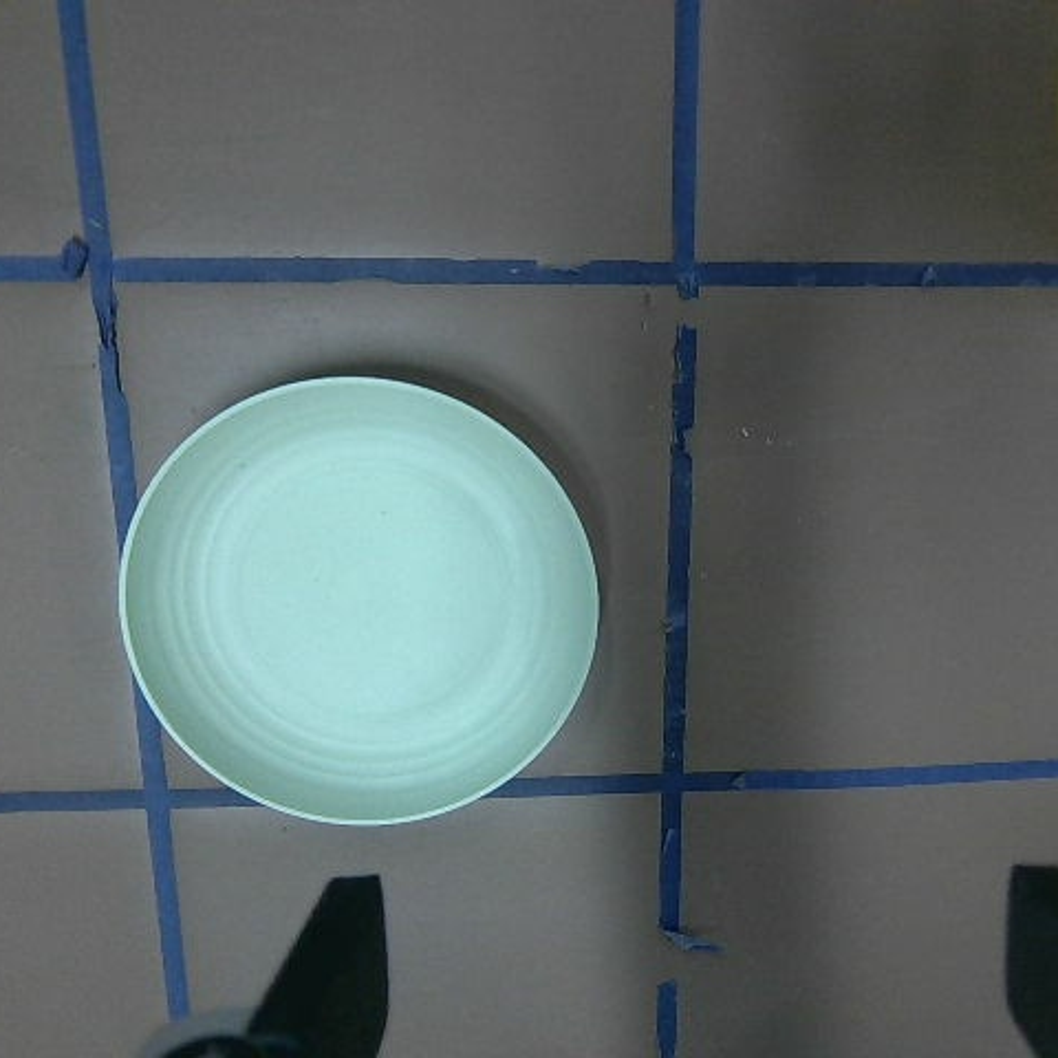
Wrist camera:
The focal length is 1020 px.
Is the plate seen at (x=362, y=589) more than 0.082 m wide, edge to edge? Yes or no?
yes
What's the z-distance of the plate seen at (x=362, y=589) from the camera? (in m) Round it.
about 0.46 m
